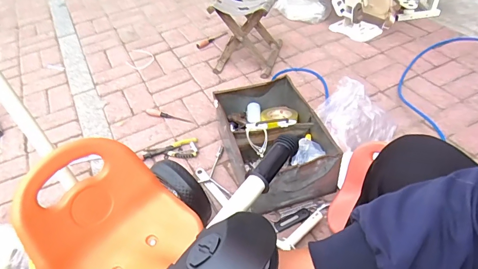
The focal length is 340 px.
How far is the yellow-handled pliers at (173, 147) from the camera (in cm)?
121.6
